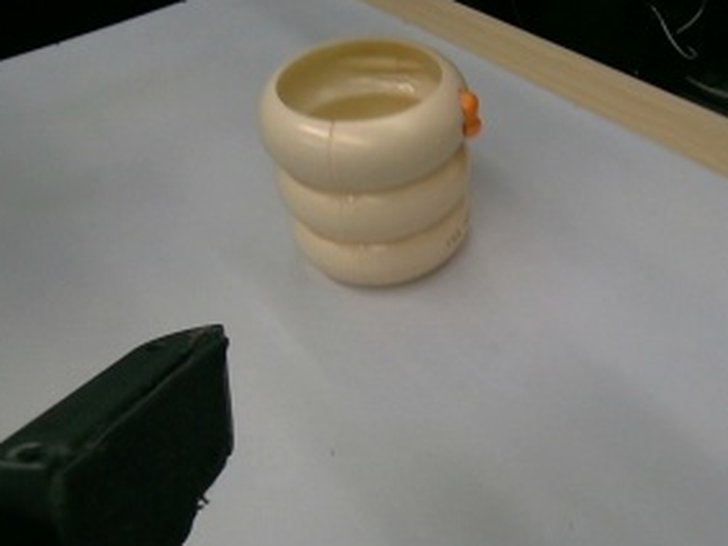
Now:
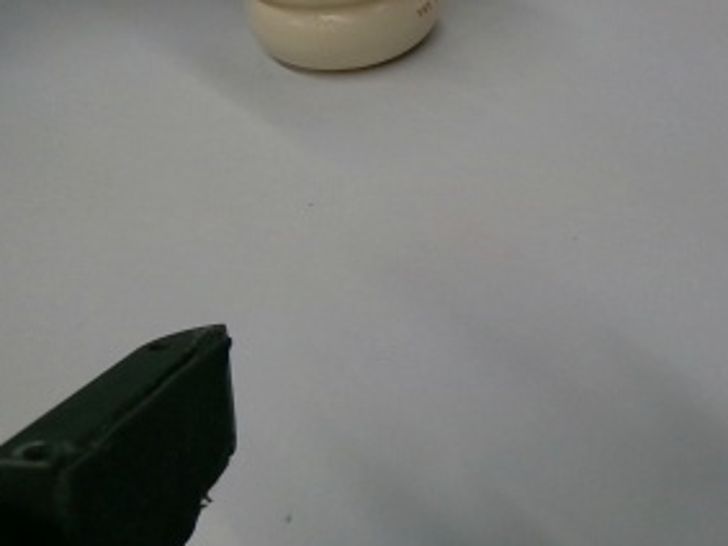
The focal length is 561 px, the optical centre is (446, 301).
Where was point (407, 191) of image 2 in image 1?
[422, 449]
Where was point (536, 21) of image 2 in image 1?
[559, 238]
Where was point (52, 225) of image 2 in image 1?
hidden
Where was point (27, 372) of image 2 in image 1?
out of view
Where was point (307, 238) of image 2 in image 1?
[327, 495]
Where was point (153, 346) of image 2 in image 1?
on the gripper
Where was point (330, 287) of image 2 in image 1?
out of view
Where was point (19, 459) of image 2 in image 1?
on the gripper
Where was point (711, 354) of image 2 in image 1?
out of view
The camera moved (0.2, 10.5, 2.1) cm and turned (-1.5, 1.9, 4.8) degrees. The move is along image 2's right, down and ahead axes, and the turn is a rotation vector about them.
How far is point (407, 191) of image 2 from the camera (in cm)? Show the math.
In image 1: (422, 449)
Lens distortion: small
Corrected for the turn = (422, 449) rotated by (1.5, -1.9, -4.8) degrees = (415, 436)
Disparity in y = 436 − 191 = 245 px
Pixels from centre = 436 − 301 = 135 px
Depth = (focal length × move down − pixels from centre × move ahead) / disparity = (561 × 10.5 − 135 × 2.1) / 245 = (5890.5 − 283.5) / 245 = 5607 / 245 = 22.9 cm
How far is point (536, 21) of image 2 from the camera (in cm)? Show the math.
In image 1: (559, 238)
Lens distortion: small
Corrected for the turn = (559, 238) rotated by (1.5, -1.9, -4.8) degrees = (534, 215)
Disparity in y = 215 − 21 = 194 px
Pixels from centre = 215 − 301 = -86 px
Depth = (focal length × move down − pixels from centre × move ahead) / disparity = (561 × 10.5 − (-86) × 2.1) / 194 = (5890.5 − (-180.6)) / 194 = 6071.1 / 194 = 31.3 cm
